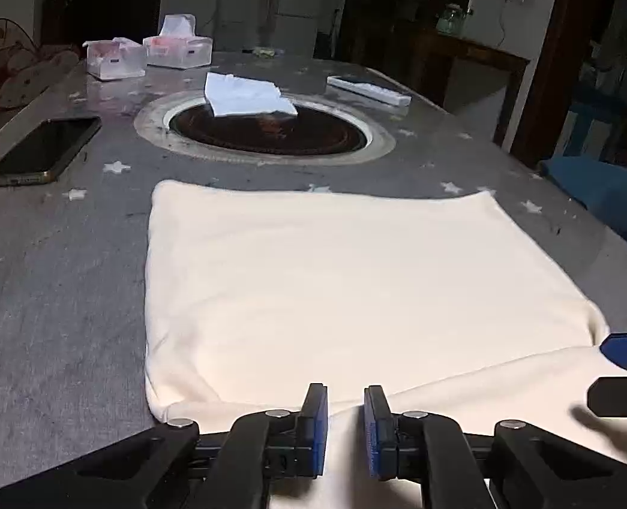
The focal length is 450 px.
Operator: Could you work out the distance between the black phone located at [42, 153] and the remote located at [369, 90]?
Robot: About 54.2 centimeters
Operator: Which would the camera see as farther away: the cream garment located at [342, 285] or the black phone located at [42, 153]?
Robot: The black phone
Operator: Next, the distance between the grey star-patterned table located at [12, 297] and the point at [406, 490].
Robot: About 22.2 centimeters
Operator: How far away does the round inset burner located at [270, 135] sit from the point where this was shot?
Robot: About 48.6 centimeters
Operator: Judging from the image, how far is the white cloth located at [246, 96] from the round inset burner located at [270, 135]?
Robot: About 15.5 centimeters
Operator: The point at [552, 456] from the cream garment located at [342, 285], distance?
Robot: About 17.7 centimeters
